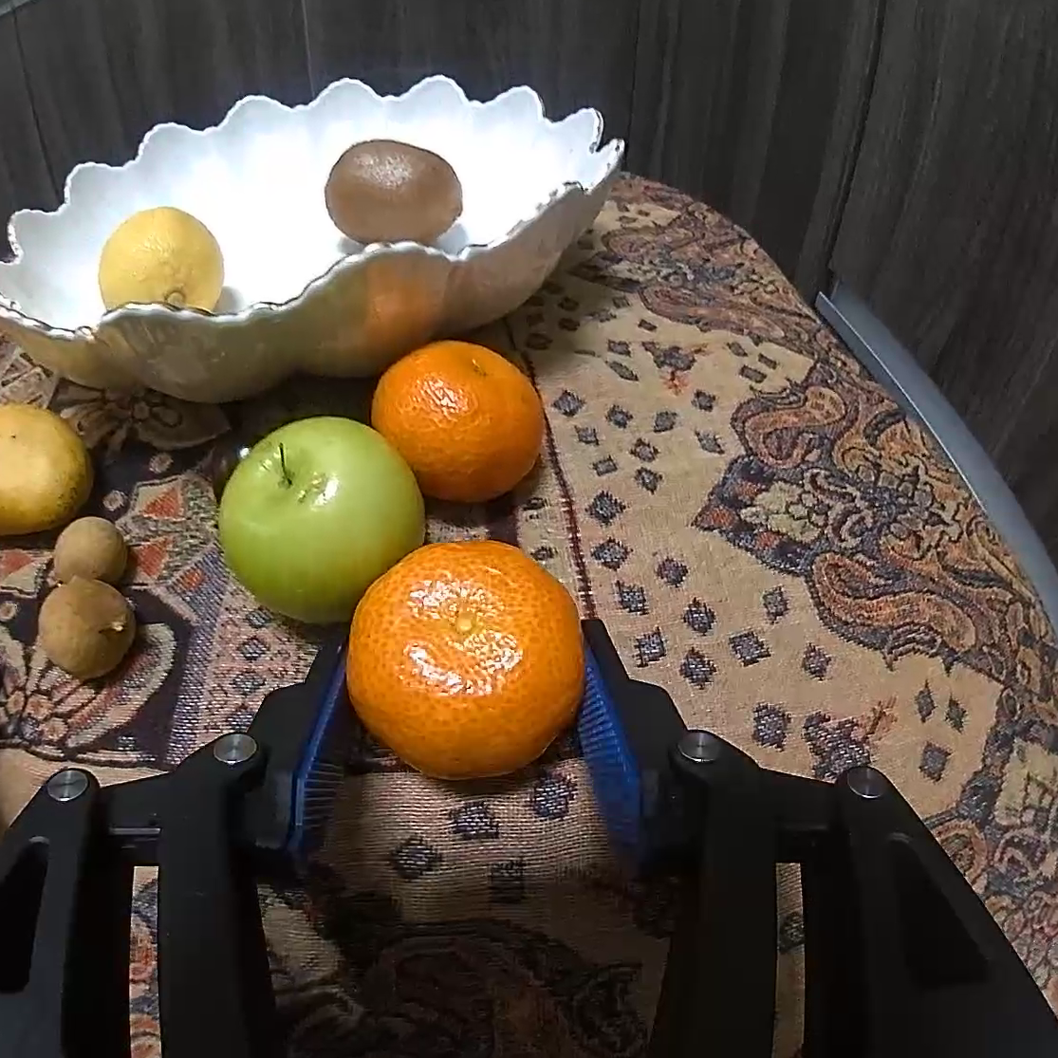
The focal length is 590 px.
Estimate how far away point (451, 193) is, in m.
0.247
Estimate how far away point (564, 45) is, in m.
0.552
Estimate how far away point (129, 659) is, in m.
0.133
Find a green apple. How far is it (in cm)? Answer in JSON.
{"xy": [318, 527], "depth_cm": 11.8}
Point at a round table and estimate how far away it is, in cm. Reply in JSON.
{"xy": [882, 493], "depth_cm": 16.0}
